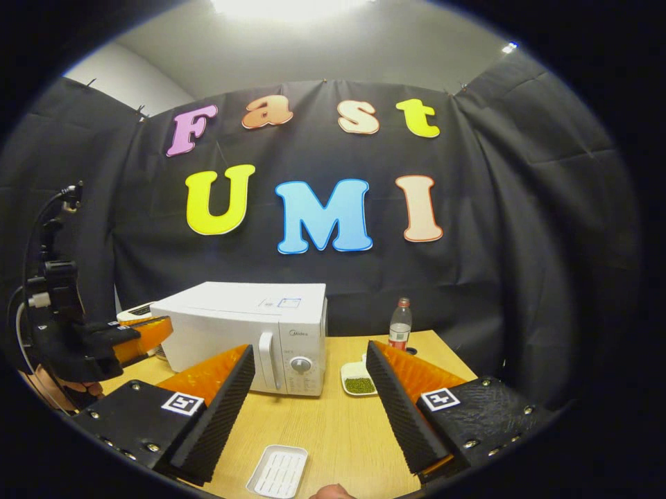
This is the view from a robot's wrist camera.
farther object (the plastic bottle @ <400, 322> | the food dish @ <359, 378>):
The plastic bottle
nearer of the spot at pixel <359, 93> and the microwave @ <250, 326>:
The microwave @ <250, 326>
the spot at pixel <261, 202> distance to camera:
81.2 cm
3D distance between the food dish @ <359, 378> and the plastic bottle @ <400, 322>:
21.0 cm
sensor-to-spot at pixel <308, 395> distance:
38.7 cm
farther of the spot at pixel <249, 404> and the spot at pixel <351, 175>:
The spot at pixel <351, 175>
